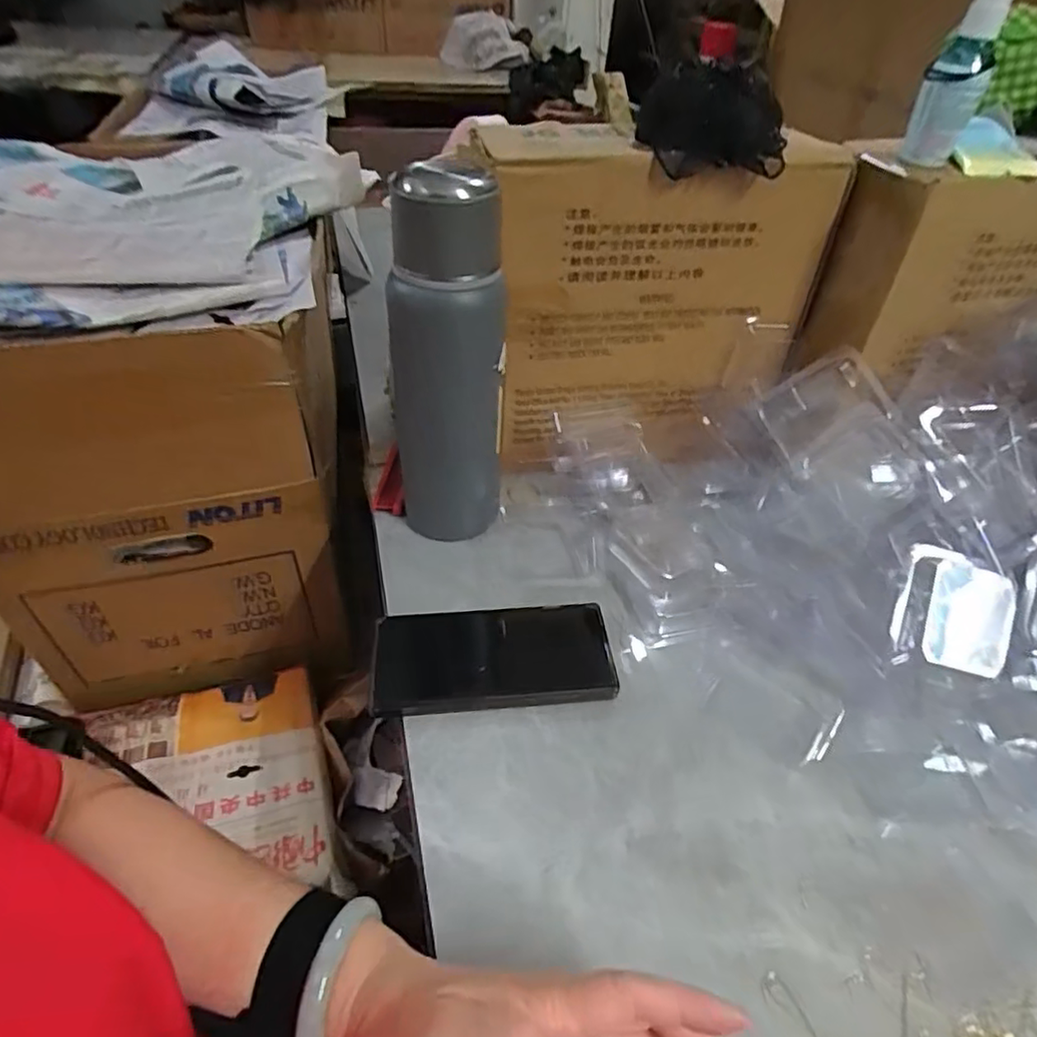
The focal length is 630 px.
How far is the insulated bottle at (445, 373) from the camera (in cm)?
46.4
